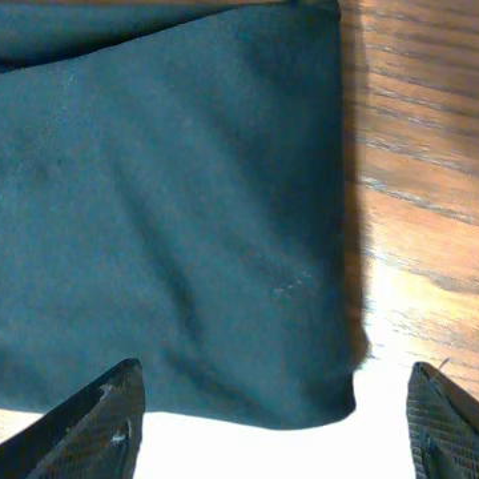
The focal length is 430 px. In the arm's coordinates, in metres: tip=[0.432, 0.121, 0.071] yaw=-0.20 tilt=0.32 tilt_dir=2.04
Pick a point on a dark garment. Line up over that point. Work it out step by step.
Dark garment: at (99, 155)
Going straight down, the gripper lands at: (316, 292)
Gap right in the image ≈ -0.091 m
Gap up in the image ≈ 0.053 m
Image right, in the arm's axes = (cos(yaw), sin(yaw)) = (cos(-0.20), sin(-0.20)) = (0.980, -0.199)
Image up, in the arm's axes = (-sin(yaw), cos(yaw)) = (0.199, 0.980)
Move = gap right * image right + gap up * image up = -0.091 * (0.980, -0.199) + 0.053 * (0.199, 0.980) = (-0.079, 0.070) m
Target = tip + move = (0.432, 0.121) + (-0.079, 0.070) = (0.353, 0.191) m
Length of the move = sqrt((-0.079)^2 + 0.070^2) = 0.106 m
Lined up before moving (within 0.02 m)? 0.106 >= 0.02, so no
